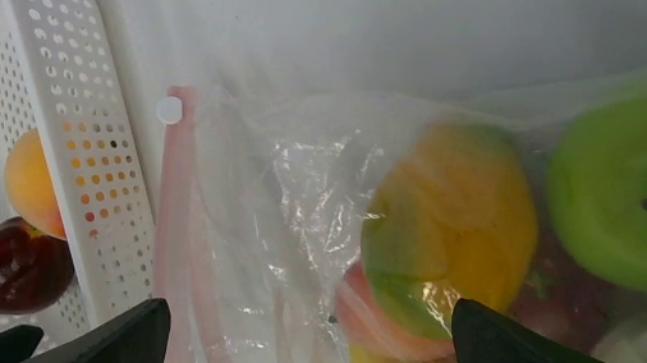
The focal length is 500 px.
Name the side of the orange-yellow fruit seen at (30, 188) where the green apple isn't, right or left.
left
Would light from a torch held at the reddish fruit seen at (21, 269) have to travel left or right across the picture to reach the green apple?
right
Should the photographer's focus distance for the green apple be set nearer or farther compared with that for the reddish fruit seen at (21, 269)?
nearer
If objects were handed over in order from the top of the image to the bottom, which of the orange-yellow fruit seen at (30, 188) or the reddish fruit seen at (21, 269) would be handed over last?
the reddish fruit
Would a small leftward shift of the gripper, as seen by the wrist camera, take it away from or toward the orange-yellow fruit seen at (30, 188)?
toward
